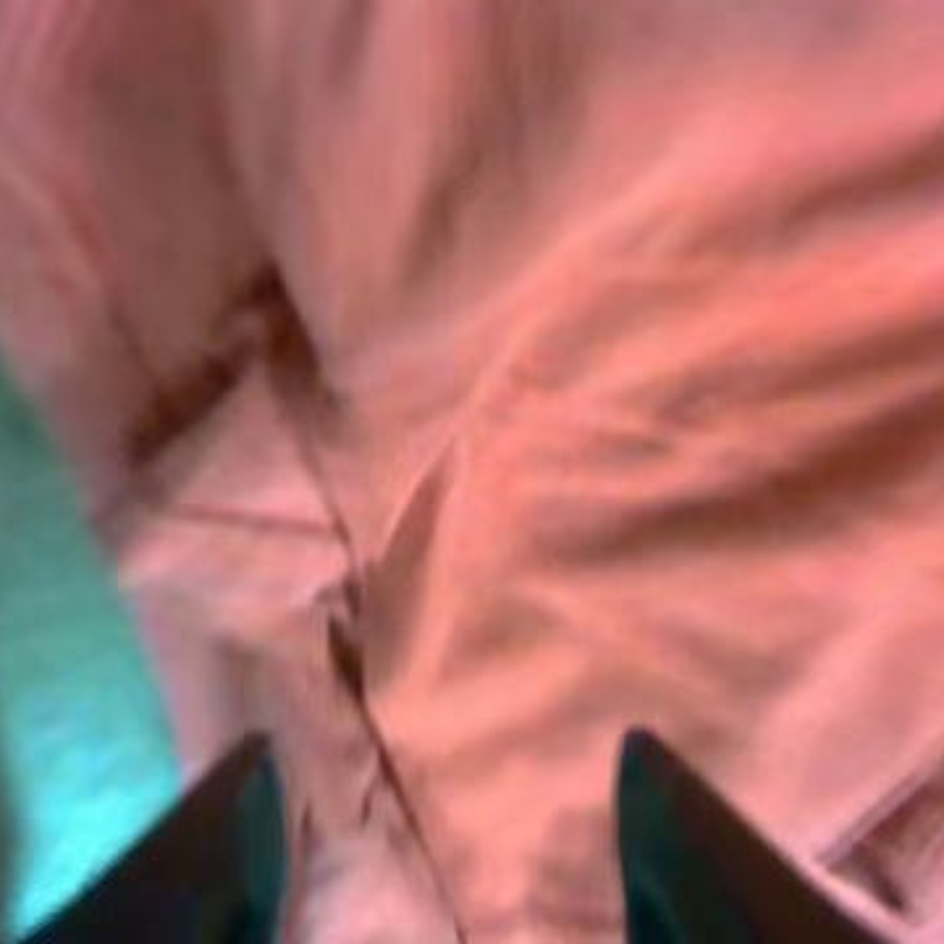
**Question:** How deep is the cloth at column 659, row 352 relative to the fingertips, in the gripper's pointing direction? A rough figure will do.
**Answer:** Approximately 0.06 m.

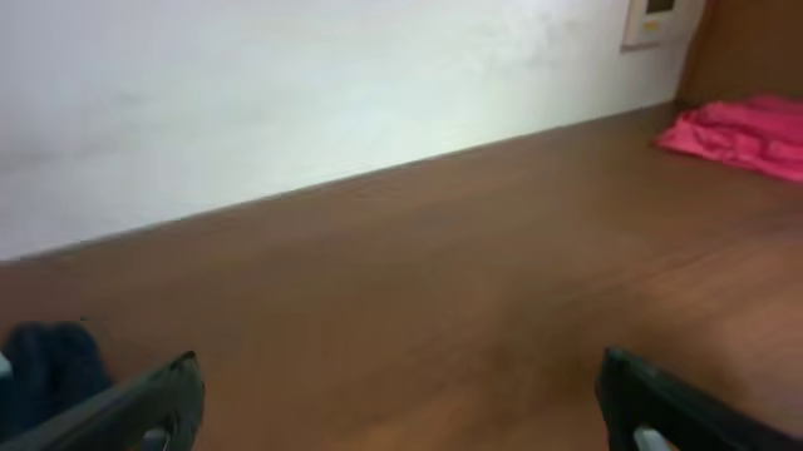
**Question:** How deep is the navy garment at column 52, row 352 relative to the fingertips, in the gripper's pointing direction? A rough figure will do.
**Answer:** Approximately 0.18 m.

